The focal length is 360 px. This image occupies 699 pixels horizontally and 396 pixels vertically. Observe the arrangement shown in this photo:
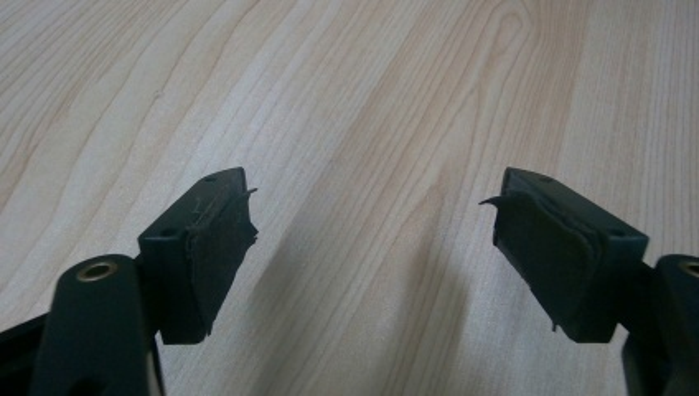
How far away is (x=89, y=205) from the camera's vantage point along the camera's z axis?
116 mm

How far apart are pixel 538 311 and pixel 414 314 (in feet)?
0.129

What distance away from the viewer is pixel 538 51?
0.531 ft

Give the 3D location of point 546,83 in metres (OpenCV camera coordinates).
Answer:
(0.086, -0.049, 0.154)

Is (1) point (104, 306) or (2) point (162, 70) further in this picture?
(2) point (162, 70)

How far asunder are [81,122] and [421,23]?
0.146m

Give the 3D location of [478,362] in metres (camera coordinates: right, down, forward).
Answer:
(0.038, 0.048, 0.103)

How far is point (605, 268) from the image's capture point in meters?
0.066

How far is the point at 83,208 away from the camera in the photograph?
11.5 cm

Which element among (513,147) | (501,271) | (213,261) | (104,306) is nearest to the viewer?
(104,306)

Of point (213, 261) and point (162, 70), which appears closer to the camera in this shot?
point (213, 261)

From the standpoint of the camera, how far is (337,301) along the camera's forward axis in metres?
0.108

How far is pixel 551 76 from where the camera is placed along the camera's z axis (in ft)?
0.510

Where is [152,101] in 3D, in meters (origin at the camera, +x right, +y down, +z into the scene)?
(-0.075, -0.037, 0.136)

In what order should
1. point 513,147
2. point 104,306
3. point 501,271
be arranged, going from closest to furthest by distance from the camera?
point 104,306 → point 501,271 → point 513,147

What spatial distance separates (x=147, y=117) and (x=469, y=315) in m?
0.132

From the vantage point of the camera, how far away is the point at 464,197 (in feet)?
0.414

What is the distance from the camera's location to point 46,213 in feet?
0.374

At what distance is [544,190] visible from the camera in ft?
0.272

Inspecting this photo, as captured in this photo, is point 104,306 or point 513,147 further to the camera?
point 513,147

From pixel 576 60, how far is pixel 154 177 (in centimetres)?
18.3

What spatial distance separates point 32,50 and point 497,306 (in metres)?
0.200

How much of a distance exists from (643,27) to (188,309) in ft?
0.759
